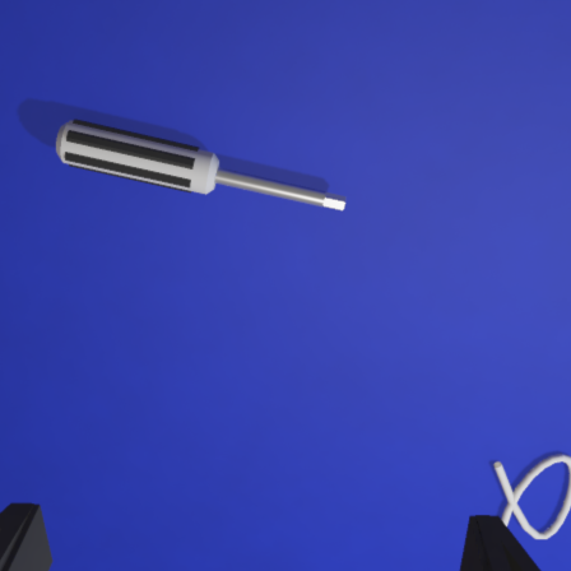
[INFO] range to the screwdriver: 31.6cm.
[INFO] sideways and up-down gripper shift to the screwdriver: Left: 5.6cm; up: 0.9cm.
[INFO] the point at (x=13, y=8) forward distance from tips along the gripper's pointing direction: 22.5cm.
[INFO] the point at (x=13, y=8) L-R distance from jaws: Left: 12.0cm.
